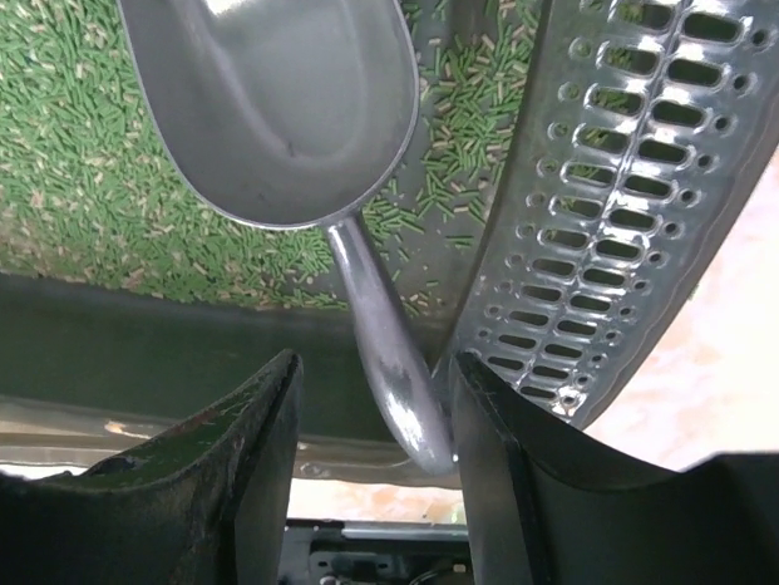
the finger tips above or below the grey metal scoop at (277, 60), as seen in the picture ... Below
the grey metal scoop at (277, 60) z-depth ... 17.2 cm
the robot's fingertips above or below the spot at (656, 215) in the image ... Below
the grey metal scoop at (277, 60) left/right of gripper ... Left
